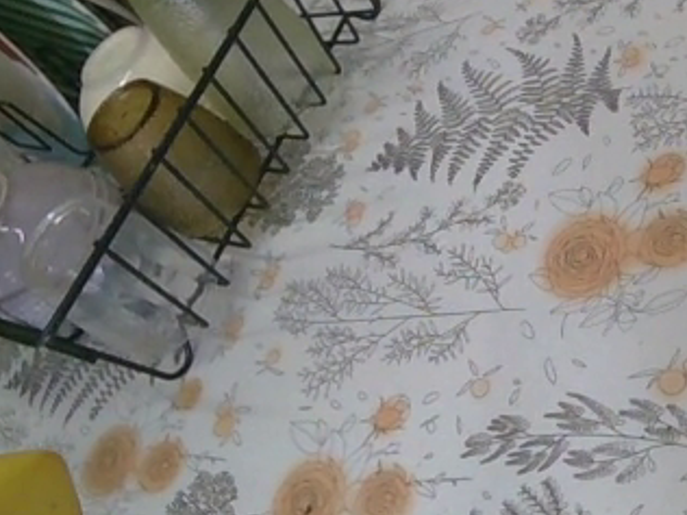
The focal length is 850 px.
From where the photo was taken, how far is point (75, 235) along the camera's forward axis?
510mm

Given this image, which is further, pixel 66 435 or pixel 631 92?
pixel 66 435

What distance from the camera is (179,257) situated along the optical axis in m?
0.543

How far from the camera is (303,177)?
545 millimetres

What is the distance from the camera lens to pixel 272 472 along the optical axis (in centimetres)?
44.0

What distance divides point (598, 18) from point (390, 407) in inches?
9.65

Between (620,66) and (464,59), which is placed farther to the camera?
(464,59)

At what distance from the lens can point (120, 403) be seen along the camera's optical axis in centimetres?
53.5

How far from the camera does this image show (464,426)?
387 mm

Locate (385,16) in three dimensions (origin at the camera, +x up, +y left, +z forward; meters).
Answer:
(0.168, -0.029, 0.584)

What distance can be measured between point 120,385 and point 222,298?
8.0 centimetres

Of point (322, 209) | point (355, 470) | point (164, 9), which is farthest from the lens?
point (322, 209)

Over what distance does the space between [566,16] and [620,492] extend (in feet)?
0.915

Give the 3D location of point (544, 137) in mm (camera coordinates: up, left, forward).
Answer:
(64, -108, 443)

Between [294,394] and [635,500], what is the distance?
0.192 m

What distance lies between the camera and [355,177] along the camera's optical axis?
0.516 metres

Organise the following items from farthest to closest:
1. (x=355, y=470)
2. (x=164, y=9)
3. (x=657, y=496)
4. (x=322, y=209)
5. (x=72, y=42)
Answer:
(x=72, y=42), (x=322, y=209), (x=164, y=9), (x=355, y=470), (x=657, y=496)

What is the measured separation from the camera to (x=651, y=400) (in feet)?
1.112

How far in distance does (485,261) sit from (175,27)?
220mm

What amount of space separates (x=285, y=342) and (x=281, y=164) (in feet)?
0.410

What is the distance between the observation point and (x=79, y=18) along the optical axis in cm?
59.2

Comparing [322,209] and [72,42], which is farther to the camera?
[72,42]

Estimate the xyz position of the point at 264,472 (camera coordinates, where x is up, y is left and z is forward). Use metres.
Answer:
(-0.105, 0.037, 0.444)
